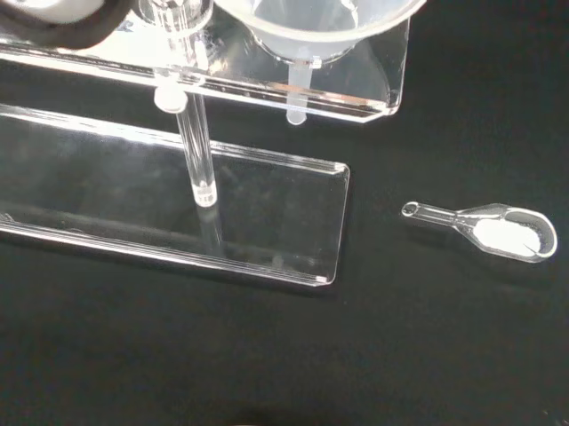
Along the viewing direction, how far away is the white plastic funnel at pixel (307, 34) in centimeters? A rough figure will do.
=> about 18 cm
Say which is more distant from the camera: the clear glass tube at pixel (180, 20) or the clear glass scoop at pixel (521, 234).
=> the clear glass scoop
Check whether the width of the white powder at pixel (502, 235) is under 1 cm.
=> nope
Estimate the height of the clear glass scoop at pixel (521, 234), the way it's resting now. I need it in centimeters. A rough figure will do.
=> about 2 cm
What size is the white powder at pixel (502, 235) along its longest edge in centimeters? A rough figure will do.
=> about 5 cm
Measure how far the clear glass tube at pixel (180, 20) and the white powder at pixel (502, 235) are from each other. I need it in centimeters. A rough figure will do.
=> about 27 cm
